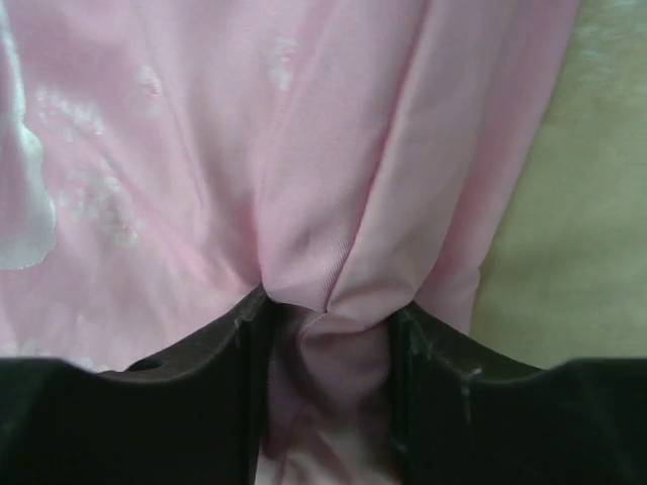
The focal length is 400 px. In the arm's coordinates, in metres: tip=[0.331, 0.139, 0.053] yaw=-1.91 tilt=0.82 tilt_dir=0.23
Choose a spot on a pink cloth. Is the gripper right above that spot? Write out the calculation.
Pink cloth: at (203, 151)
Going straight down, the gripper lands at: (327, 289)
Offset right in the picture ≈ -0.056 m
Offset up in the picture ≈ 0.051 m
Picture right, in the arm's axes = (cos(yaw), sin(yaw)) = (cos(-1.91), sin(-1.91)) = (-0.333, -0.943)
Picture up, in the arm's axes = (-sin(yaw), cos(yaw)) = (0.943, -0.333)
Move = offset right · picture right + offset up · picture up = -0.056 · (-0.333, -0.943) + 0.051 · (0.943, -0.333) = (0.067, 0.036) m
New position = tip + move = (0.331, 0.139) + (0.067, 0.036) = (0.398, 0.175) m
Distance to move = √(0.067² + 0.036²) = 0.076 m
Lined up (within 0.02 m)? 0.076 ≥ 0.02, so no
